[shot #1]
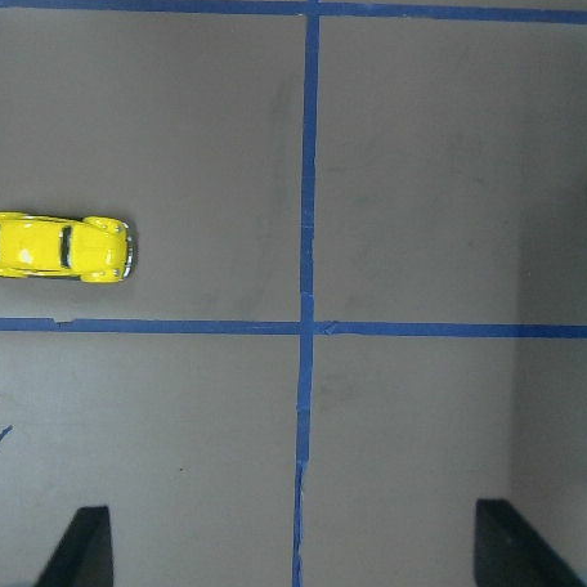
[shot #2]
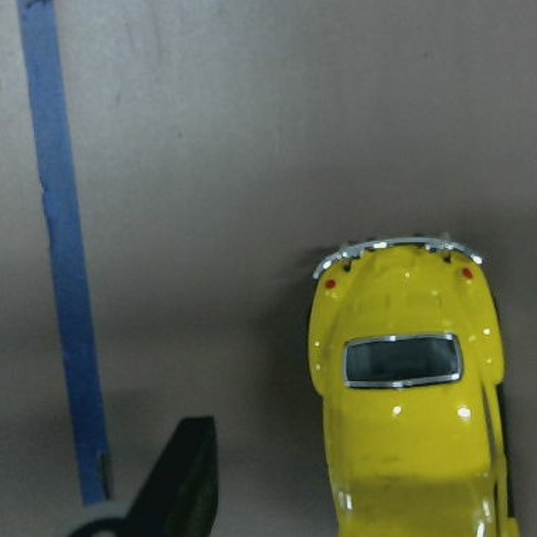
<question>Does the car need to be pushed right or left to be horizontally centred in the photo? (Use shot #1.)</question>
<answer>right</answer>
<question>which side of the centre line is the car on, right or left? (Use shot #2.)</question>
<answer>right</answer>
